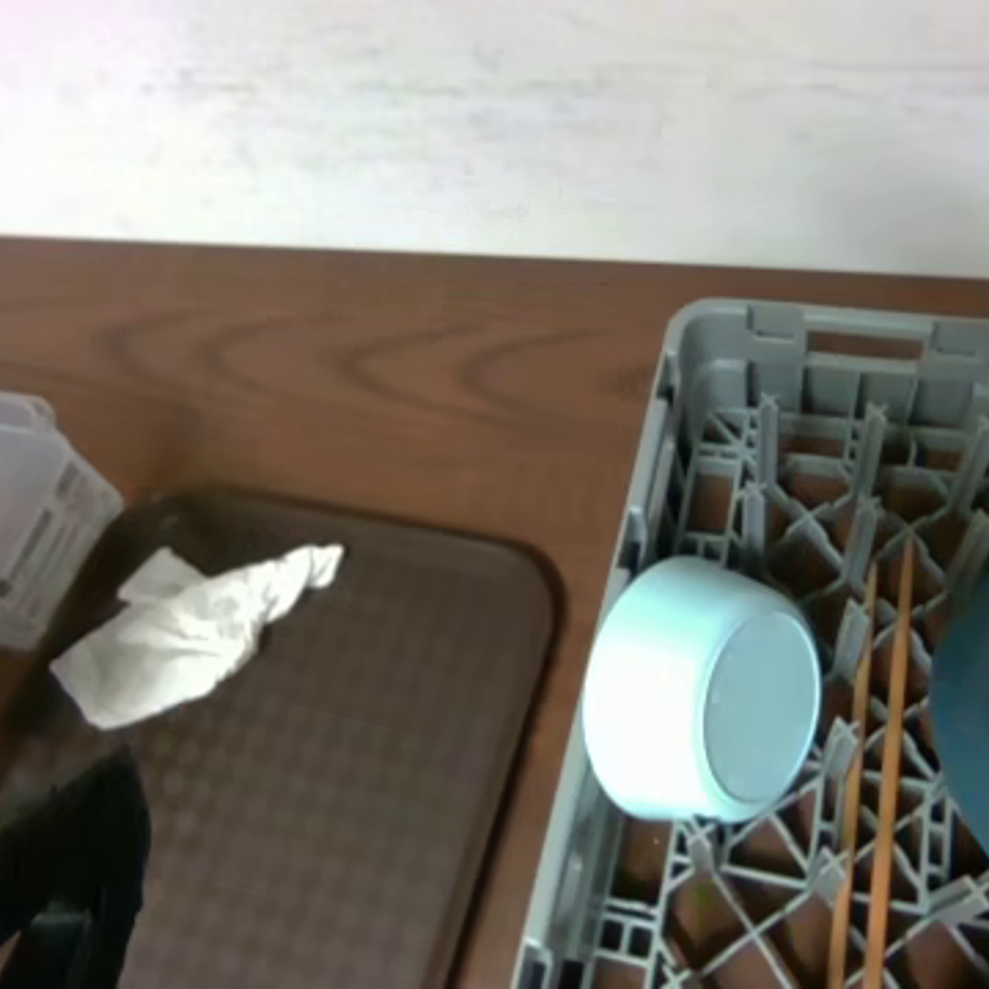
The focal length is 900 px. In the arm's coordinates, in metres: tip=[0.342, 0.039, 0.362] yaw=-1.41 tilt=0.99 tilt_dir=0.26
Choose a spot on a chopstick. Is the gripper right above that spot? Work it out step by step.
Chopstick: at (866, 663)
Where the gripper would land: below the picture
Error right in the picture ≈ 0.079 m
Error up in the picture ≈ 0.145 m
Picture right, in the arm's axes = (cos(yaw), sin(yaw)) = (cos(-1.41), sin(-1.41)) = (0.160, -0.987)
Picture up, in the arm's axes = (-sin(yaw), cos(yaw)) = (0.987, 0.160)
Move = error right · picture right + error up · picture up = 0.079 · (0.160, -0.987) + 0.145 · (0.987, 0.160) = (0.156, -0.055) m
New position = tip + move = (0.342, 0.039) + (0.156, -0.055) = (0.498, -0.016) m
Distance to move = √(0.156² + (-0.055)²) = 0.165 m
Lined up (within 0.02 m)? 0.165 ≥ 0.02, so no
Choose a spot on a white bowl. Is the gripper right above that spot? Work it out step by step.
White bowl: at (701, 690)
Where the gripper would land: below the picture
Error right in the picture ≈ 0.000 m
Error up in the picture ≈ 0.098 m
Picture right, in the arm's axes = (cos(yaw), sin(yaw)) = (cos(-1.41), sin(-1.41)) = (0.160, -0.987)
Picture up, in the arm's axes = (-sin(yaw), cos(yaw)) = (0.987, 0.160)
Move = error right · picture right + error up · picture up = 0.000 · (0.160, -0.987) + 0.098 · (0.987, 0.160) = (0.097, 0.016) m
New position = tip + move = (0.342, 0.039) + (0.097, 0.016) = (0.439, 0.055) m
Distance to move = √(0.097² + 0.016²) = 0.098 m
Lined up (within 0.02 m)? 0.098 ≥ 0.02, so no
